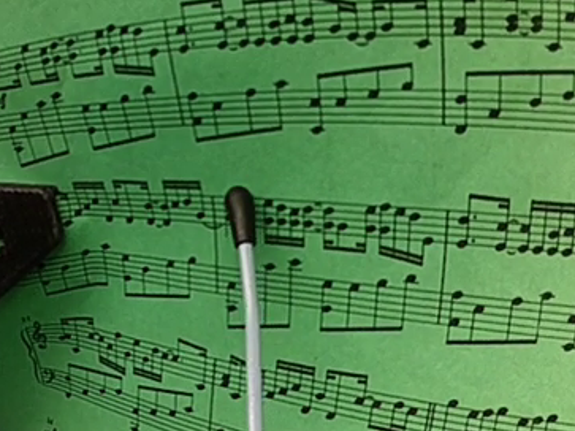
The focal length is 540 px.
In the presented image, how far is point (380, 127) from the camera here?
0.10 m

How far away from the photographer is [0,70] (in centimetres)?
11.9

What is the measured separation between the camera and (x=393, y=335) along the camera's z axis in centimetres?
10.4

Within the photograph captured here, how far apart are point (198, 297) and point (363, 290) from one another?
0.04m

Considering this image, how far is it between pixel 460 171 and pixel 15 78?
0.10m

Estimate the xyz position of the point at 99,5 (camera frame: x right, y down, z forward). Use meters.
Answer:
(-0.041, -0.047, 0.108)

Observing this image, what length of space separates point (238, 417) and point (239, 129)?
6.7 cm

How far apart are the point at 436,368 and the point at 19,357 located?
0.11m

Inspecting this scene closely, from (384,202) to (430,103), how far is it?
2.1cm

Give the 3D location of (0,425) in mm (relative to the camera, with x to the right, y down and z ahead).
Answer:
(-89, 66, 144)

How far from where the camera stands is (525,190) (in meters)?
0.09

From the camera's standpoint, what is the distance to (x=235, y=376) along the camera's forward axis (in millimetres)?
124

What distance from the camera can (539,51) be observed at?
0.09m

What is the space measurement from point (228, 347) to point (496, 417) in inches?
2.47

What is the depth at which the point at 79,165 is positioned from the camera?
0.411 ft

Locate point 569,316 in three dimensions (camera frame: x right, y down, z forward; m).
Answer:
(0.052, 0.018, 0.089)

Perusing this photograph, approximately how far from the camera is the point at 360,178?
10.4 centimetres

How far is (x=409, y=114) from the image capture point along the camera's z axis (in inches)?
3.84

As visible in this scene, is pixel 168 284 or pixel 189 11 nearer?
pixel 189 11

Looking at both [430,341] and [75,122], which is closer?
[430,341]

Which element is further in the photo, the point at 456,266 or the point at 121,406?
the point at 121,406
